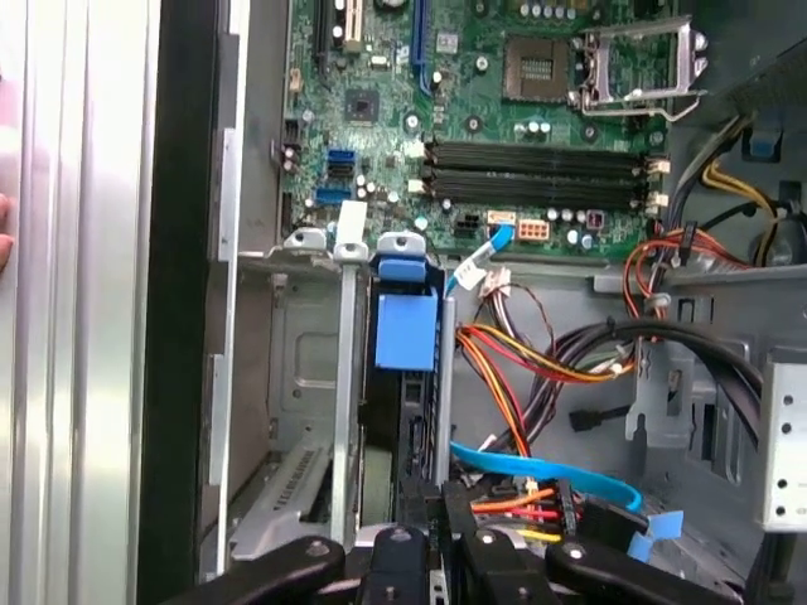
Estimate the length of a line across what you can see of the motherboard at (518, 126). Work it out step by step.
Actual span ≈ 24.3 cm
Opposite edges: (285, 119), (666, 131)
Span in pixels = sqrt((666 - 285)^2 + (131 - 119)^2) = 381 px
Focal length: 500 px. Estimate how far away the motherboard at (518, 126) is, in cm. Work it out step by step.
Distance = focal length * actual span / span in pixels = 500 * 24.3 / 381 = 31.9 cm
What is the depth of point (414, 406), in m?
0.18
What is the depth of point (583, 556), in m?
0.10
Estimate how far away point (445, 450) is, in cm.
19.2
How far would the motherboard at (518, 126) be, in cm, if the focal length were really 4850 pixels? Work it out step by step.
Distance = focal length * actual span / span in pixels = 4850 * 24.3 / 381 = 309.3 cm
